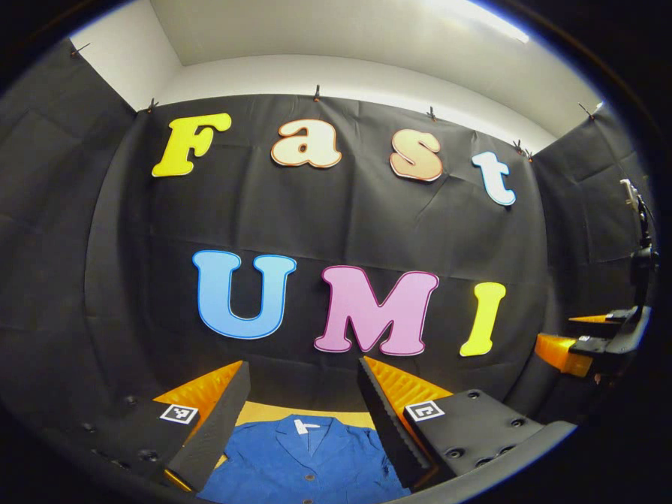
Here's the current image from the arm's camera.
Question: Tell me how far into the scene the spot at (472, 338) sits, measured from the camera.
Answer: 681 millimetres

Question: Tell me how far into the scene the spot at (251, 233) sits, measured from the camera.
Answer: 671 millimetres

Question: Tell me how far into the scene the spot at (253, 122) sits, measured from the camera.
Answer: 690 millimetres

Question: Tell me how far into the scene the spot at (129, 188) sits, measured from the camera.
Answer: 588 millimetres

